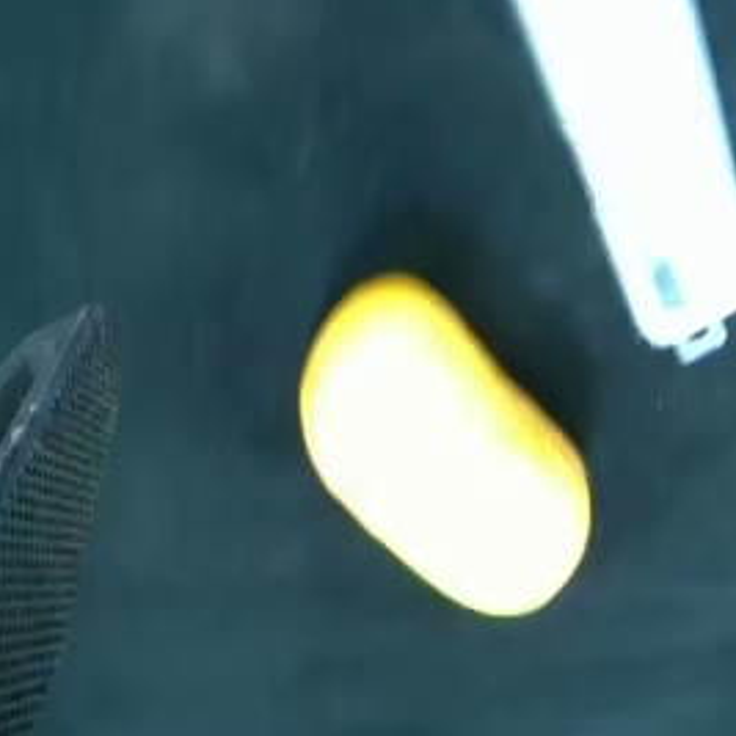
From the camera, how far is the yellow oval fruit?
23 centimetres
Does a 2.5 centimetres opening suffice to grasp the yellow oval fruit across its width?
No
